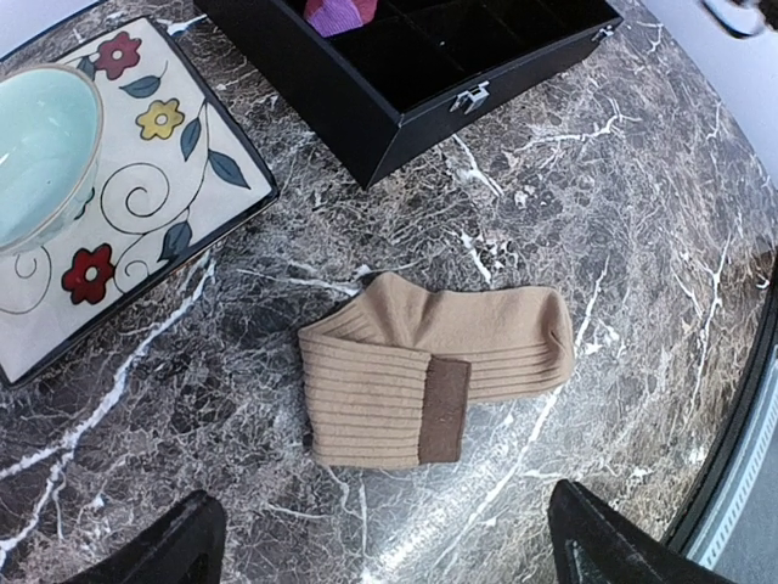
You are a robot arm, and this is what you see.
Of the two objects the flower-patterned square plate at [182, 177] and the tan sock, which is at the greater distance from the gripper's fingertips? the flower-patterned square plate
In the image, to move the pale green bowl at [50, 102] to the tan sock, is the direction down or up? down
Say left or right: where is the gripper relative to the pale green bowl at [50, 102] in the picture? right
